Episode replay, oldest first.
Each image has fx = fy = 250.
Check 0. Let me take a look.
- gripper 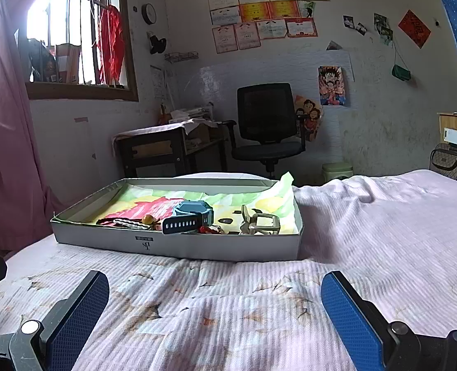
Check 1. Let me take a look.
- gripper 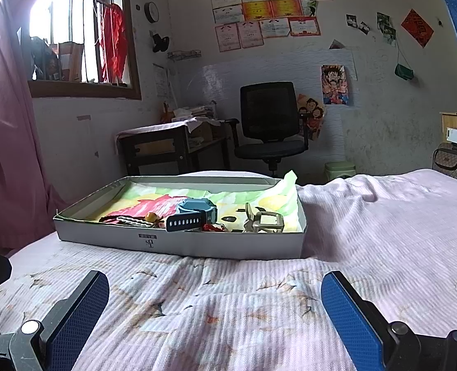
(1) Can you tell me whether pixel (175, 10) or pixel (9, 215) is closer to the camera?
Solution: Pixel (9, 215), it seems.
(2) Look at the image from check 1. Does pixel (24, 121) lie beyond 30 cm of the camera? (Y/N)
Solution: Y
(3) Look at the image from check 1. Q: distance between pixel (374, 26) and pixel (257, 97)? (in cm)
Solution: Around 144.0 cm, point to point.
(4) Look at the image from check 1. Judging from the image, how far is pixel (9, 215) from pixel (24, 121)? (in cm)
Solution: Looks like 29.0 cm.
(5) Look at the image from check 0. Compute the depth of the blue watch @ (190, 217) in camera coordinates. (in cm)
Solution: I'd estimate 28.0 cm.
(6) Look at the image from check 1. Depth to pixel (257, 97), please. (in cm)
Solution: Somewhere near 196.2 cm.
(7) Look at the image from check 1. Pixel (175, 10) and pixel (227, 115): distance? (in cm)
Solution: About 126.0 cm apart.
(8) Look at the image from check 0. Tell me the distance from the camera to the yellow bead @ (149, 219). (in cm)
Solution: It's 34.4 cm away.
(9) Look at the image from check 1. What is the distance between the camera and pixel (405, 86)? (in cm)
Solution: The depth is 185.1 cm.
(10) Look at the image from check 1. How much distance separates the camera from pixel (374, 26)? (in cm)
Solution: Approximately 176.2 cm.
